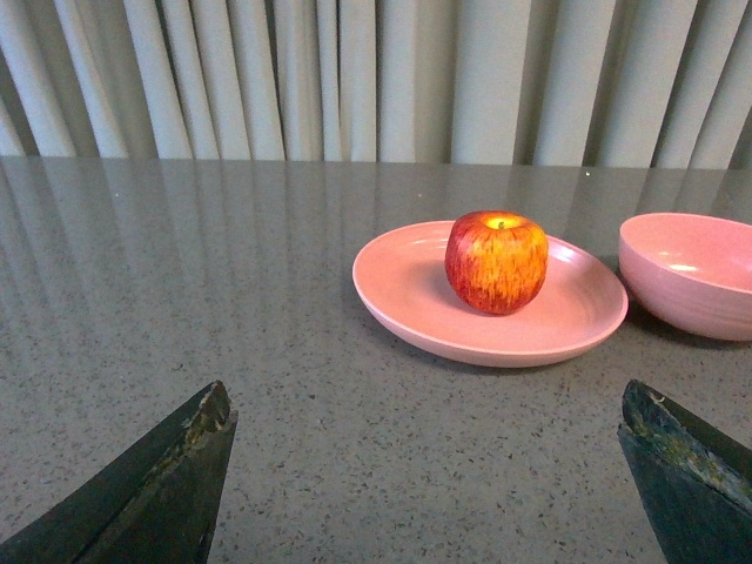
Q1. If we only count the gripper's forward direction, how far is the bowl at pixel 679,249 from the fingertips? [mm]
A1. 269 mm.

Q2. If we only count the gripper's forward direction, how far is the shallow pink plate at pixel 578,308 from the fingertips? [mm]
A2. 208 mm.

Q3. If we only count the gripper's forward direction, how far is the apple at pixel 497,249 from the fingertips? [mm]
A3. 197 mm.

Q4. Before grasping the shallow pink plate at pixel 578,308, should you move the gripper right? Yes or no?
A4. Yes.

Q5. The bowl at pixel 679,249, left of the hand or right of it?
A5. Right.

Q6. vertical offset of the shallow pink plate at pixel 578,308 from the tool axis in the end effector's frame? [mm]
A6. Down by 112 mm.

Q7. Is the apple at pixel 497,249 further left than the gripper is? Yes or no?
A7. No.

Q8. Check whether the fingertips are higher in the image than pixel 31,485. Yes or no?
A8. Yes.

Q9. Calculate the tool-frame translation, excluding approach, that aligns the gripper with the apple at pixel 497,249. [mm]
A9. Right by 70 mm; down by 60 mm.

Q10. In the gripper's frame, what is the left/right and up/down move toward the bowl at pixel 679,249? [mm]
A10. Right by 241 mm; down by 94 mm.

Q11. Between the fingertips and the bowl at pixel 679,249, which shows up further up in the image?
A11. The bowl at pixel 679,249.

